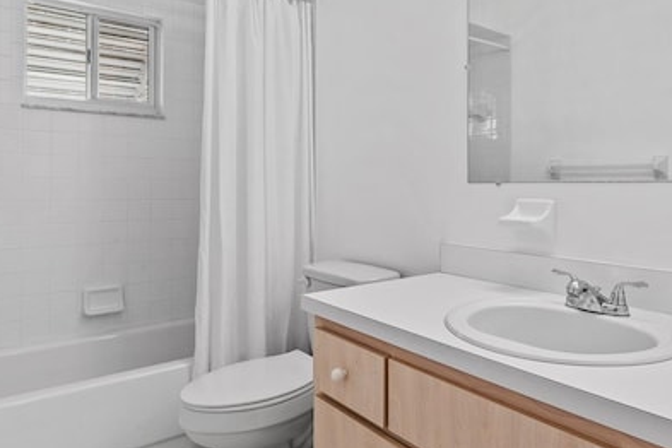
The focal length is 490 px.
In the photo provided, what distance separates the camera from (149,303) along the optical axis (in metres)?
2.97

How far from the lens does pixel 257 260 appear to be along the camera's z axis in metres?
2.18

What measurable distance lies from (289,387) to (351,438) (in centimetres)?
60

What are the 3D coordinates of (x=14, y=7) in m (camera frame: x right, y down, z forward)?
(-1.53, -1.06, 2.53)

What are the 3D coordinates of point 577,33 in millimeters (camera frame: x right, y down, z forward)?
(653, -516, 1217)

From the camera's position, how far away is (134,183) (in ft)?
9.48

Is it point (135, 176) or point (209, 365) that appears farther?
point (135, 176)

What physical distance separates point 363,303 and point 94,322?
2.11m

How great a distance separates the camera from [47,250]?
8.86 feet

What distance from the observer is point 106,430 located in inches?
79.9

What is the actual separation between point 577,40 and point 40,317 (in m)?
2.74

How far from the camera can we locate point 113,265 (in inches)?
113

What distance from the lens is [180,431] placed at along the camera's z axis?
218 cm

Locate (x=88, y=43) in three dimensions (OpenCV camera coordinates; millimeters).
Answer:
(-1305, -976, 2761)

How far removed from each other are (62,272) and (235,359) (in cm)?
117

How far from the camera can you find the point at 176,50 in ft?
9.63

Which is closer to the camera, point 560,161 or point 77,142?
point 560,161

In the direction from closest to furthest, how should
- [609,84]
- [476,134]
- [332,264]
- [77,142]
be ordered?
[609,84]
[476,134]
[332,264]
[77,142]

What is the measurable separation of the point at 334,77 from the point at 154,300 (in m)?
1.67

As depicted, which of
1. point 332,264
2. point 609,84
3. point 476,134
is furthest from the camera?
point 332,264

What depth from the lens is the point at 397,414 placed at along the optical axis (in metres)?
1.03

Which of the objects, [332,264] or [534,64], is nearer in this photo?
[534,64]

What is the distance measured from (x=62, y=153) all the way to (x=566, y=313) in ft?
8.44
